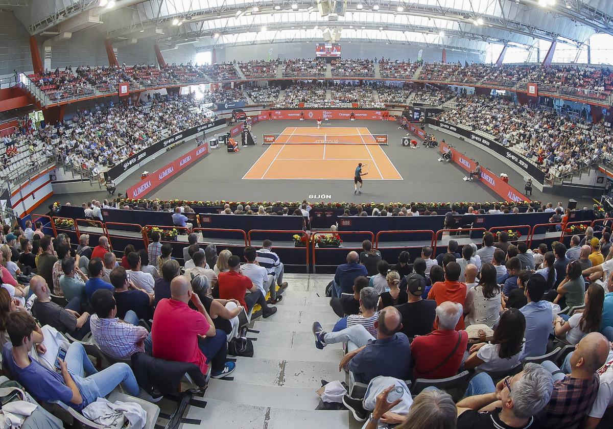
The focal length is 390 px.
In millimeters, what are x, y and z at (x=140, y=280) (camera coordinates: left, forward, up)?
(3002, 7059, -1198)

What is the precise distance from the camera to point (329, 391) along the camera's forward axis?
16.0 ft

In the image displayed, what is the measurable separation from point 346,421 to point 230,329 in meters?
2.17

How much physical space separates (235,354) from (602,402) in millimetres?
4652

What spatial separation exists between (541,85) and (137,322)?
1659 inches

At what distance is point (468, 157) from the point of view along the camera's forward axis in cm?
3262

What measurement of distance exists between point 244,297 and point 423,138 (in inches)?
1477

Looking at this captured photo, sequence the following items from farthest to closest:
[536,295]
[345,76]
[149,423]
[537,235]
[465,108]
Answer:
[345,76], [465,108], [537,235], [536,295], [149,423]

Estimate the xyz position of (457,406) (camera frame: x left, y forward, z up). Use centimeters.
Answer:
(-148, 381, -187)

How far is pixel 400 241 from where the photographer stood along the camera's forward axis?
13516 millimetres

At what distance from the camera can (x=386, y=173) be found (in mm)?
28438

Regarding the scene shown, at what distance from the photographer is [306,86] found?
67562mm

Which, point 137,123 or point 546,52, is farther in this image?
point 546,52

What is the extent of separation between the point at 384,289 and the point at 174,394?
393 centimetres

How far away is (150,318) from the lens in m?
6.13

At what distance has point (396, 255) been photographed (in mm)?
12234

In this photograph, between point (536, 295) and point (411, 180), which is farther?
point (411, 180)

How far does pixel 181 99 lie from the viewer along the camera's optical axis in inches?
2178

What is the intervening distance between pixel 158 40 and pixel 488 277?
59.9 metres

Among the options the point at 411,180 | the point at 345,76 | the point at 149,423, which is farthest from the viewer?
the point at 345,76

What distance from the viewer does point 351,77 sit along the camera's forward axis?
62.8 m

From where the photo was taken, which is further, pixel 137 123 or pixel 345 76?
pixel 345 76

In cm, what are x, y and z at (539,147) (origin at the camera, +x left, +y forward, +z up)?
(-1747, 2927, 500)
